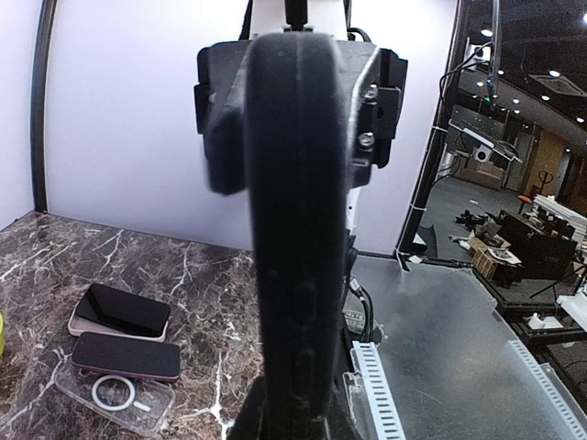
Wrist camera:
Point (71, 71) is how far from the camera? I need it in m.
0.602 m
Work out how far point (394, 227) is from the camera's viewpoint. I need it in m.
0.775 m
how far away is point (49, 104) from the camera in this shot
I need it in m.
0.631 m
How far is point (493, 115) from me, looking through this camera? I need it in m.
4.384 m
